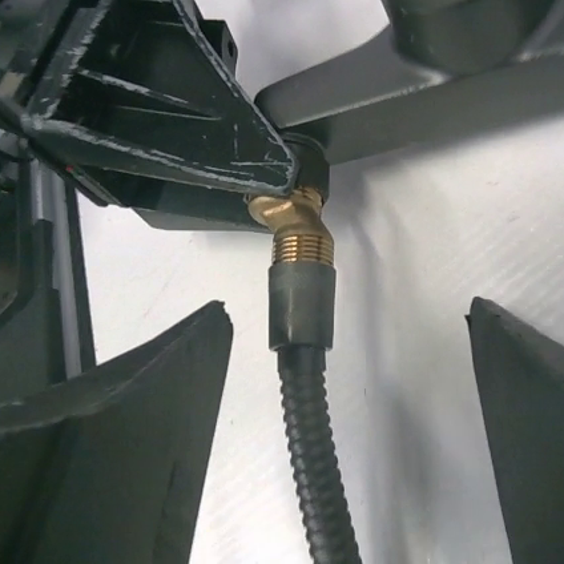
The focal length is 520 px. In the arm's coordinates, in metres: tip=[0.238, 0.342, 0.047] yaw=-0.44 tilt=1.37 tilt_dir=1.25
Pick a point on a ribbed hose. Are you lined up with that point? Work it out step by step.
Ribbed hose: pixel (313, 471)
Going straight down, the gripper lands at: (420, 350)
Error right in the picture ≈ -0.015 m
Error up in the picture ≈ -0.041 m
Picture right, in the arm's axes = (cos(yaw), sin(yaw)) = (cos(-0.44), sin(-0.44)) = (0.905, -0.426)
Picture up, in the arm's axes = (-sin(yaw), cos(yaw)) = (0.426, 0.905)
Move = error right × picture right + error up × picture up = -0.015 × (0.905, -0.426) + (-0.041) × (0.426, 0.905) = (-0.031, -0.031) m
Goal = tip + move = (0.238, 0.342) + (-0.031, -0.031) = (0.207, 0.311) m
Length of the move = √((-0.031)² + (-0.031)²) = 0.044 m
Lined up (within 0.02 m)? 0.044 ≥ 0.02, so no
